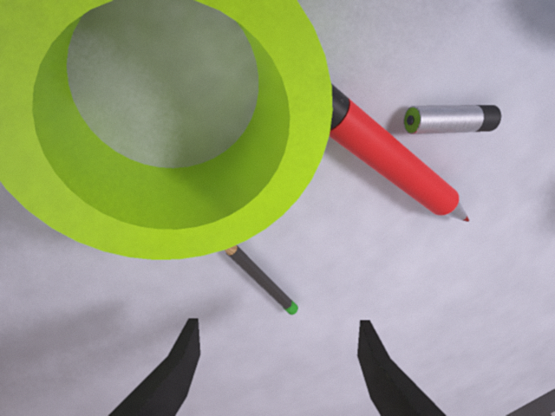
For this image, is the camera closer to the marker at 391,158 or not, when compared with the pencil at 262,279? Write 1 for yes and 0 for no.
1
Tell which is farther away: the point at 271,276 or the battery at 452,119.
The point at 271,276
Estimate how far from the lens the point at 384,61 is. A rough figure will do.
7 in
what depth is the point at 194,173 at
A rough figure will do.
7 in
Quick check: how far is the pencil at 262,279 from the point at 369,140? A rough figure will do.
4 in
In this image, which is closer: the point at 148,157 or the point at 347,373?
The point at 148,157
